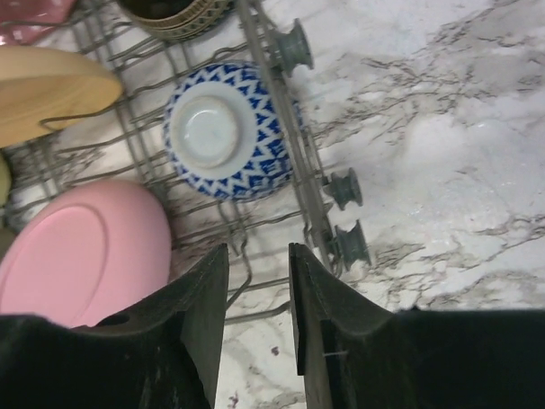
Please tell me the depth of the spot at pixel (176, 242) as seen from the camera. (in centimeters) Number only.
34.6

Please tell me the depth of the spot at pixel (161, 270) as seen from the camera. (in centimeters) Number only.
26.8

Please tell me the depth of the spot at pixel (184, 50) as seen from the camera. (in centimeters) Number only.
30.4

